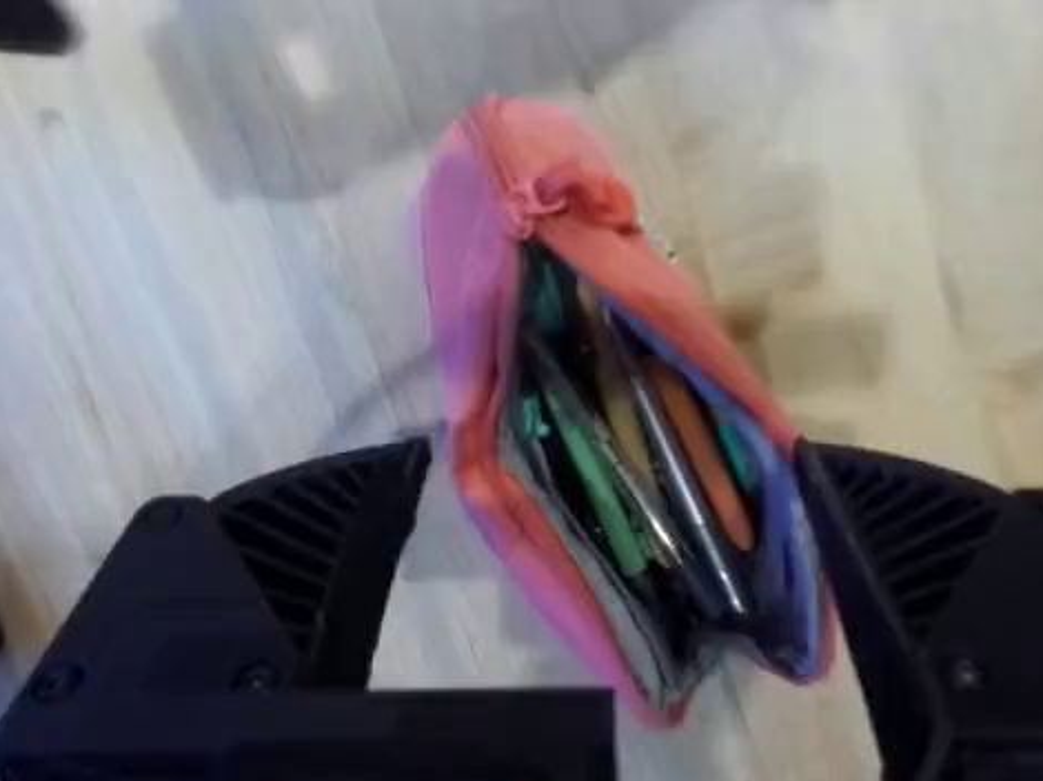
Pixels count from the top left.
Question: Not the length, the width: how wide is the bag?
Answer: approx. 9.7 centimetres

Question: Longest visible extent of the bag?
Answer: approx. 21.5 centimetres

